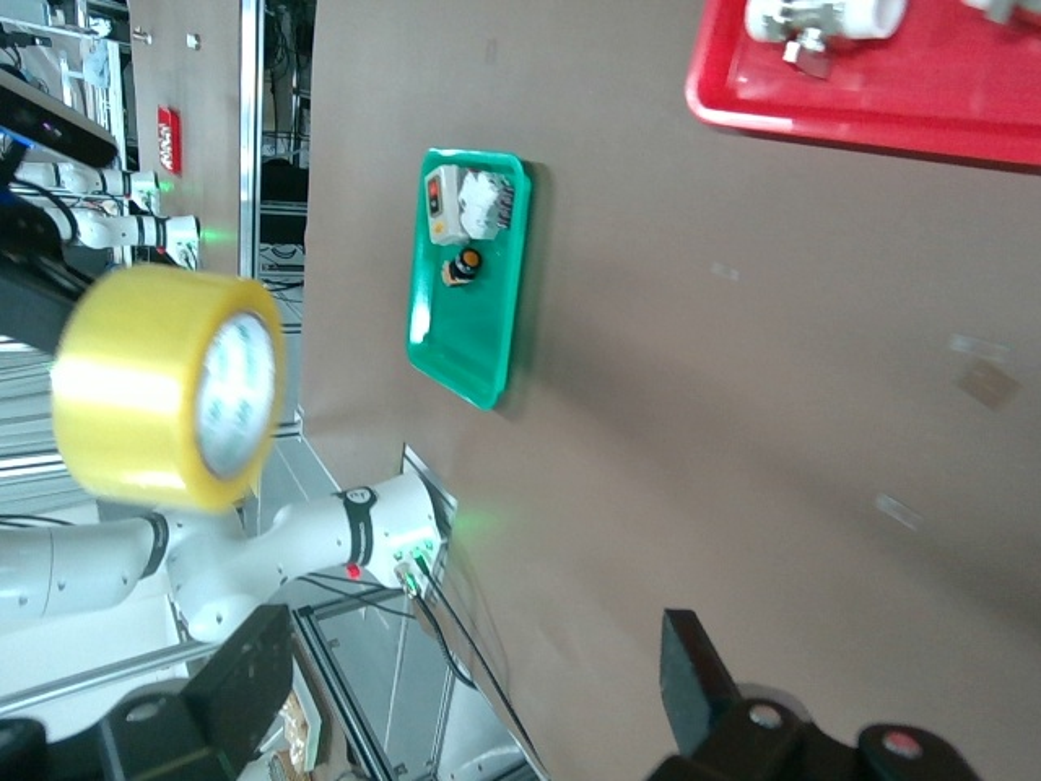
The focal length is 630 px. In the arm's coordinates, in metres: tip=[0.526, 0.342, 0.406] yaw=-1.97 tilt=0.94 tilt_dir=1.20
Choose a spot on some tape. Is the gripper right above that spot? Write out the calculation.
Tape: pixel (163, 391)
Where the gripper would land: (1012, 426)
Offset right in the picture: about -0.124 m
Offset up in the picture: about 0.053 m
Picture right, in the arm's axes = (cos(yaw), sin(yaw)) = (cos(-1.97), sin(-1.97)) = (-0.389, -0.921)
Picture up, in the arm's axes = (-sin(yaw), cos(yaw)) = (0.921, -0.389)
Move = offset right * picture right + offset up * picture up = -0.124 * (-0.389, -0.921) + 0.053 * (0.921, -0.389) = (0.097, 0.094) m
New position = tip + move = (0.526, 0.342) + (0.097, 0.094) = (0.623, 0.436) m
Distance to move = sqrt(0.097^2 + 0.094^2) = 0.135 m
Lined up (within 0.02 m)? 0.135 >= 0.02, so no
